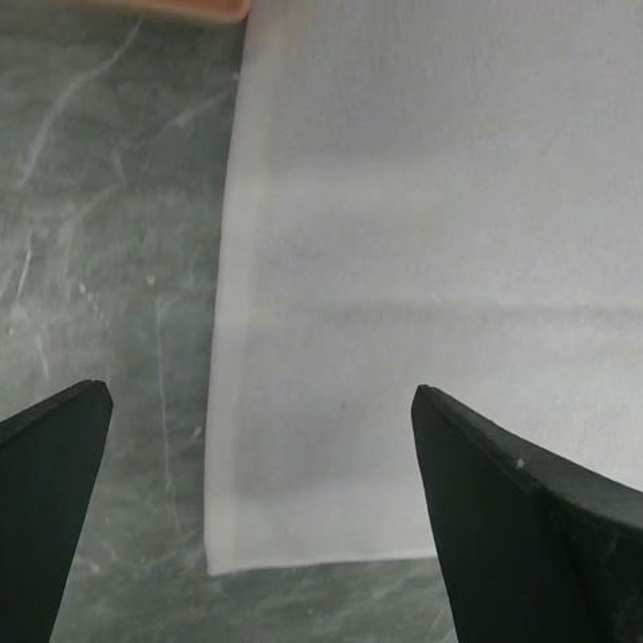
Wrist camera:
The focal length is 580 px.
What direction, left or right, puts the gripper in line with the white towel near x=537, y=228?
right

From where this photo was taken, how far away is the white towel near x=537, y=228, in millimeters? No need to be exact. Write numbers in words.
two hundred fifty-seven millimetres

